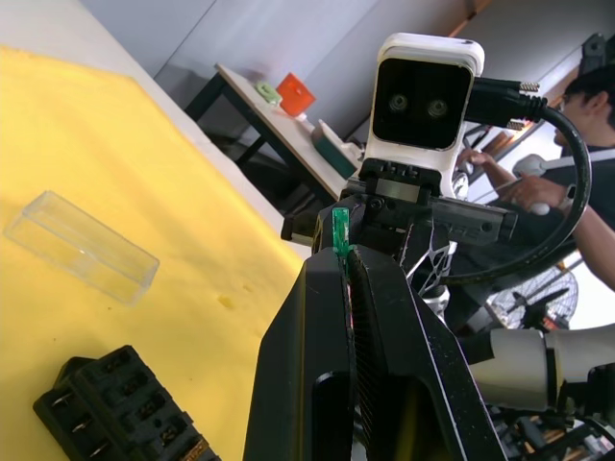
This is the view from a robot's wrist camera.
distance the spot at pixel (79, 284) to the spot at pixel (193, 130) (millimeters): 446
distance between the spot at pixel (513, 106) and the spot at pixel (177, 239) (millimeters): 301
the spot at pixel (586, 356) depth (from camera) (millimeters): 315
